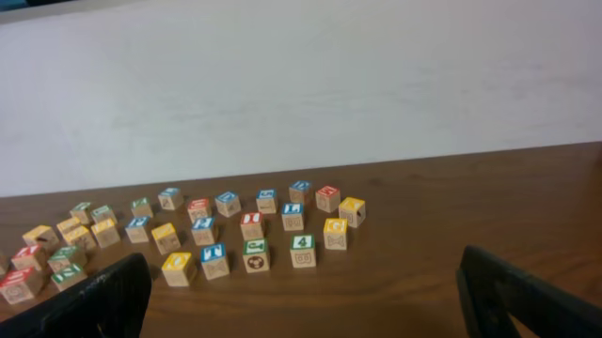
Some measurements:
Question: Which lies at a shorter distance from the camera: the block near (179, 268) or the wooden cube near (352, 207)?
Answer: the block

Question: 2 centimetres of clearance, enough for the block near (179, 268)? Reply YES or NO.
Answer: NO

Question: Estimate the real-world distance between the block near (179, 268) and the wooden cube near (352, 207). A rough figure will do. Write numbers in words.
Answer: twenty-five centimetres

